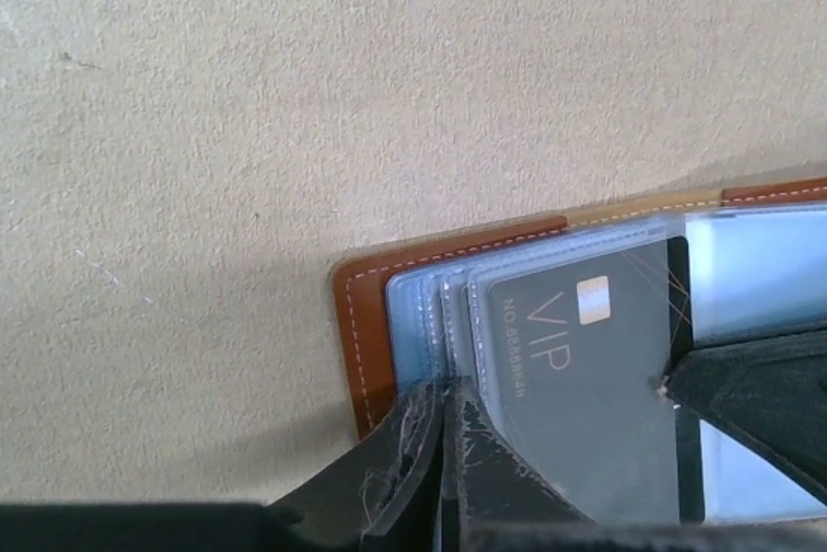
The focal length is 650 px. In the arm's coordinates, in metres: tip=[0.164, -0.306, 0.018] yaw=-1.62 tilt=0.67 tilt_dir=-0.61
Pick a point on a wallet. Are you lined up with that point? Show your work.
Wallet: at (363, 272)
Where the gripper would land if lowered vertically: (430, 375)
Gap right in the image: about -0.015 m
Gap up in the image: about 0.028 m
Image right, in the arm's axes = (cos(yaw), sin(yaw)) = (cos(-1.62), sin(-1.62)) = (-0.049, -0.999)
Image up, in the arm's axes = (-sin(yaw), cos(yaw)) = (0.999, -0.049)
Move = gap right * image right + gap up * image up = -0.015 * (-0.049, -0.999) + 0.028 * (0.999, -0.049) = (0.029, 0.014) m
Goal = tip + move = (0.164, -0.306) + (0.029, 0.014) = (0.193, -0.292) m
Distance to move = sqrt(0.029^2 + 0.014^2) = 0.032 m
Lined up (within 0.02 m)? 0.032 >= 0.02, so no
